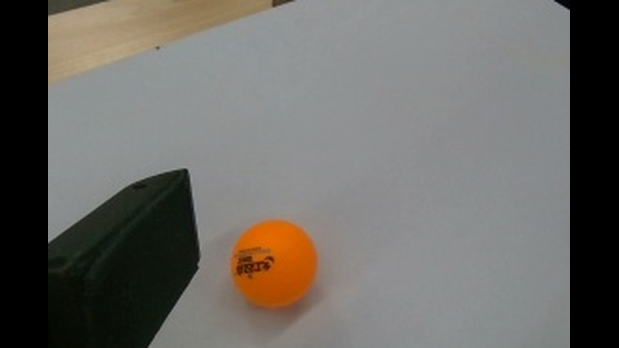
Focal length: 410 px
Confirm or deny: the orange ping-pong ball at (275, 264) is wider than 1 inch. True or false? true
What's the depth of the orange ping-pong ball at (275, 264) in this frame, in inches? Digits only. 6.8
